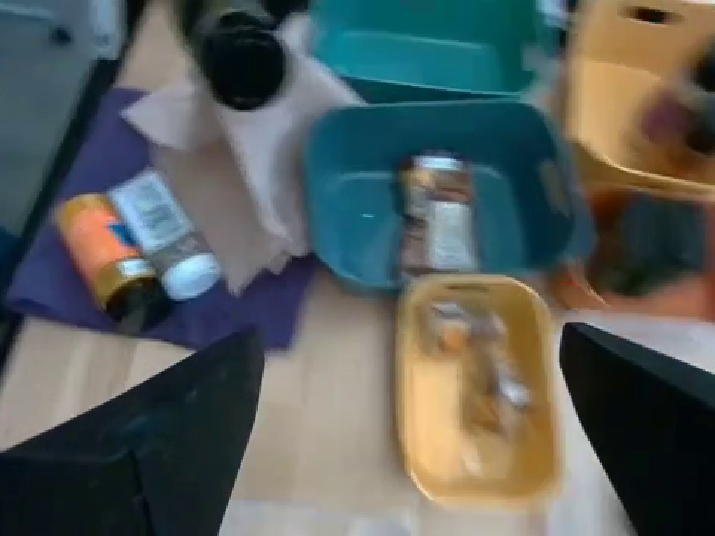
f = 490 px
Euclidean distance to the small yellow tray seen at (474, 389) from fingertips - 295 mm
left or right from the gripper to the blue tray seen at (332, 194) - left
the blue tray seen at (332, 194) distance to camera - 438 mm
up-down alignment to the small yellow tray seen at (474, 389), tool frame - down by 168 mm
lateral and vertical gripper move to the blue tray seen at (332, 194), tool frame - left by 37 mm; down by 35 mm
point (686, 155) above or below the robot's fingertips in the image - above
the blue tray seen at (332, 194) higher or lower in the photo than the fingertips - higher
